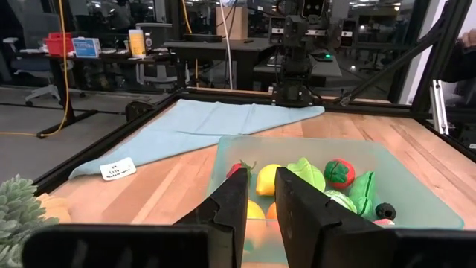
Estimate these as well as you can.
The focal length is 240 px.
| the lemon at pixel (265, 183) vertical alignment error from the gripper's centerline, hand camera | Down 12 cm. |
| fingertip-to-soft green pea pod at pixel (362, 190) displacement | Right 15 cm; down 12 cm; forward 18 cm. |
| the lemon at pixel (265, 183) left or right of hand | Right. |
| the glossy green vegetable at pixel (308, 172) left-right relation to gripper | Right. |
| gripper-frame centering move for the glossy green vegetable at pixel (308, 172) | Right 9 cm; down 11 cm. |
